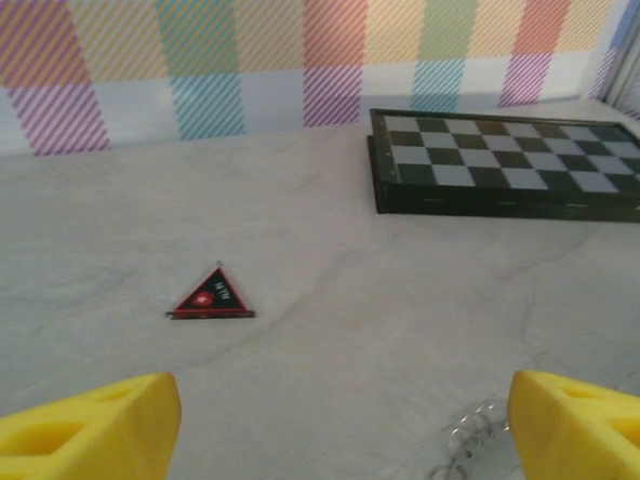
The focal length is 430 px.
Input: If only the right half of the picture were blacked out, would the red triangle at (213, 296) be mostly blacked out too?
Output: no
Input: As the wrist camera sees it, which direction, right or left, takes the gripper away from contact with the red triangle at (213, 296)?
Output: right
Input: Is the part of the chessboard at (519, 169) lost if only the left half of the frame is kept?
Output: yes
